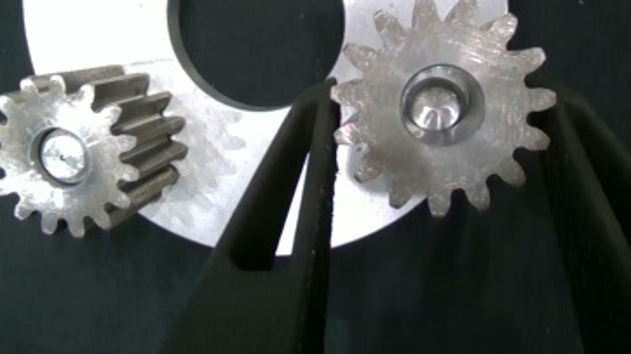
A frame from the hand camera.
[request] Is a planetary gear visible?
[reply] Yes.
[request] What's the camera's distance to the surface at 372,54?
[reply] About 102mm from the camera.
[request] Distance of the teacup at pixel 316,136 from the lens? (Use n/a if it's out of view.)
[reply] n/a
